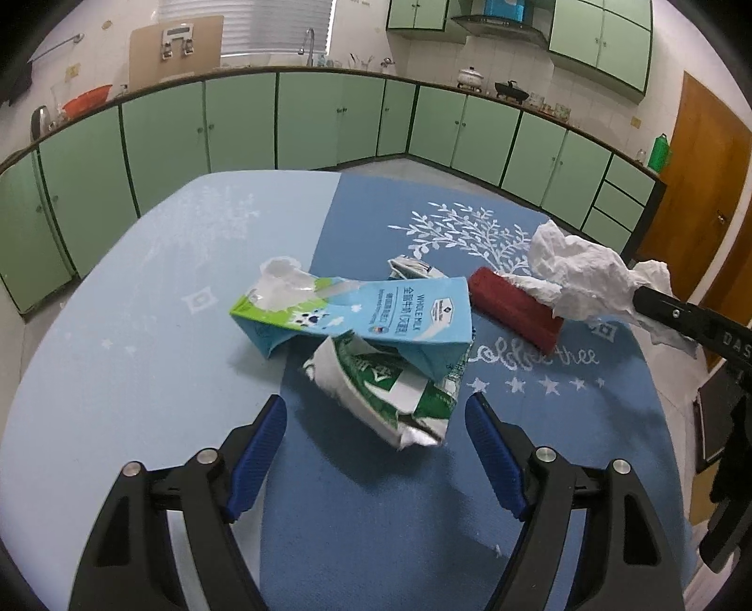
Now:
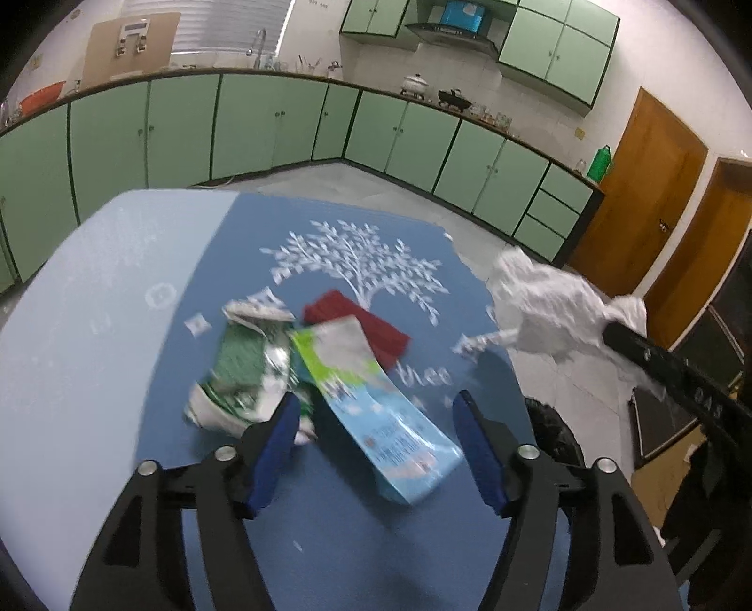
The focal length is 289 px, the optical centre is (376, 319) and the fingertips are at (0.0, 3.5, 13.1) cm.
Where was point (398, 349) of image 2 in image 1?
[556, 328]
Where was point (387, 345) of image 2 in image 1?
[546, 322]
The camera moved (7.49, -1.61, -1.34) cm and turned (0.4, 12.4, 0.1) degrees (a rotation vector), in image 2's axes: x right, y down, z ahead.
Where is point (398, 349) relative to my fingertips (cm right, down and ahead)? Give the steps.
In image 1: (556, 328)
Lens distortion: too large to triangulate
Depth by eye ≈ 22.3 cm
Right of the camera = (x - centre x) × depth / focal length = (398 - 376) × 22.3 / 289 = 1.7 cm
Down from the camera = (y - centre y) × depth / focal length = (349 - 319) × 22.3 / 289 = 2.3 cm
Offset = (right, down, depth) - fingertips = (1.7, 2.3, 22.3) - (0.0, 3.5, 13.1) = (1.7, -1.2, 9.2) cm
Is that point where the fingertips would close? no
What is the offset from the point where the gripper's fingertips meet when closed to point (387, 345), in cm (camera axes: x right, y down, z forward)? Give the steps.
In image 1: (546, 322)
Lens distortion: too large to triangulate
Depth by eye ≈ 22.3 cm
Right of the camera = (x - centre x) × depth / focal length = (387 - 376) × 22.3 / 289 = 0.8 cm
Down from the camera = (y - centre y) × depth / focal length = (345 - 319) × 22.3 / 289 = 2.0 cm
Offset = (right, down, depth) - fingertips = (0.8, 2.0, 22.3) - (0.0, 3.5, 13.1) = (0.8, -1.5, 9.2) cm
Is that point where the fingertips would close? no
